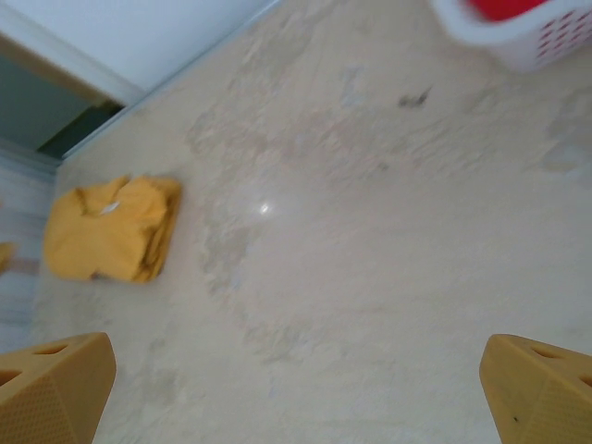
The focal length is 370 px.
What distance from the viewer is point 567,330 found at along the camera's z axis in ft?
0.814

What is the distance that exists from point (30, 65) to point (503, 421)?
0.911 metres

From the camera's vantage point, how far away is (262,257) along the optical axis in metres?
0.420

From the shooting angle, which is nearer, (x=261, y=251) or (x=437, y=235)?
(x=437, y=235)

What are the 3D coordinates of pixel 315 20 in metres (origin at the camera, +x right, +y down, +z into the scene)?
(0.029, -0.266, 0.484)

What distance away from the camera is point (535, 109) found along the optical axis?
0.983 feet

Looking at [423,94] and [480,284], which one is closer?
[480,284]

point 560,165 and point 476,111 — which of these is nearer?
point 560,165

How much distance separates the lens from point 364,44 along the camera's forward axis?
42.3cm

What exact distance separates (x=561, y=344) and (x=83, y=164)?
85.1 centimetres

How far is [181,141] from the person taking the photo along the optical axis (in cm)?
58.3

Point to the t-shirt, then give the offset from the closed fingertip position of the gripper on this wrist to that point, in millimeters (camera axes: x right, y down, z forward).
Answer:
(109, 229), offset (-270, -19, 436)

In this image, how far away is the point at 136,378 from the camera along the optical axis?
0.483 meters

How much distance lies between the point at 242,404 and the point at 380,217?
0.240 metres

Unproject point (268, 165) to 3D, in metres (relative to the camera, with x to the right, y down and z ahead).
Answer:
(-0.031, -0.068, 0.457)

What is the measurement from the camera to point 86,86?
774 millimetres

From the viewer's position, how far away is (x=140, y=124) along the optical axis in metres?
0.680

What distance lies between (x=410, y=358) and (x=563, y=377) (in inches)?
9.89
